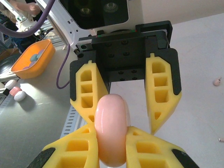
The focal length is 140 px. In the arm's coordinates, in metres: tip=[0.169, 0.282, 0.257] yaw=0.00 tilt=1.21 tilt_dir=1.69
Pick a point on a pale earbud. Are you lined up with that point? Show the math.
Pale earbud: pixel (217, 82)
Going straight down, the gripper lands at: (113, 133)
Error right in the picture: about 0.204 m
Error up in the picture: about 0.199 m
Picture right, in the arm's axes = (cos(yaw), sin(yaw)) = (cos(0.00), sin(0.00)) = (1.000, 0.000)
Picture up, in the arm's axes = (-sin(yaw), cos(yaw)) = (0.000, 1.000)
Move = error right * picture right + error up * picture up = 0.204 * (1.000, 0.000) + 0.199 * (0.000, 1.000) = (0.204, 0.199) m
Goal = tip + move = (0.169, 0.282) + (0.204, 0.199) = (0.373, 0.481) m
Distance to move = sqrt(0.204^2 + 0.199^2) = 0.285 m
Lined up (within 0.02 m)? 0.285 >= 0.02, so no
